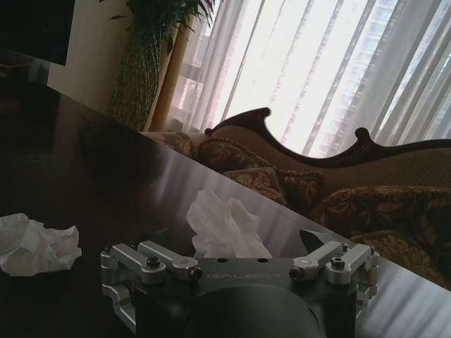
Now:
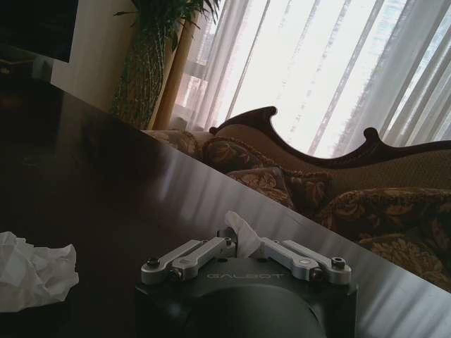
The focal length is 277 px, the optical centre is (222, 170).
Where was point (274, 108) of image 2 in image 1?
[268, 109]
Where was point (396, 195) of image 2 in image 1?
[386, 193]
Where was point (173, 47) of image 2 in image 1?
[168, 50]
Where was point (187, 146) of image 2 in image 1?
[183, 146]
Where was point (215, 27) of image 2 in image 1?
[210, 29]
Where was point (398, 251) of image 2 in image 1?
[388, 247]
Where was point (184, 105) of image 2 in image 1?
[181, 107]
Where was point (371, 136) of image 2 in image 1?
[362, 136]
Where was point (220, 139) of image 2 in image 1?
[215, 140]
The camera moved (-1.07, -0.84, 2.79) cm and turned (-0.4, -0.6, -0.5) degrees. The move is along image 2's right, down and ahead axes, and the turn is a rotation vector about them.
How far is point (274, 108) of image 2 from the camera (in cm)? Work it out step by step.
Same point in image 1: (268, 109)
Lens distortion: small
Without the rotation = (268, 109) rotated by (0.4, 0.6, 0.5) degrees = (272, 107)
Disparity in x = 272 - 274 = -2 px, too small to triangulate
Depth by eye: about 165.9 cm
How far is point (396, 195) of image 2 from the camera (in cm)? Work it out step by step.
Same point in image 1: (386, 193)
Lens distortion: small
Without the rotation = (386, 193) rotated by (0.4, 0.6, 0.5) degrees = (390, 193)
Disparity in x = 390 - 396 = -6 px, too small to triangulate
Depth by eye: about 119.7 cm
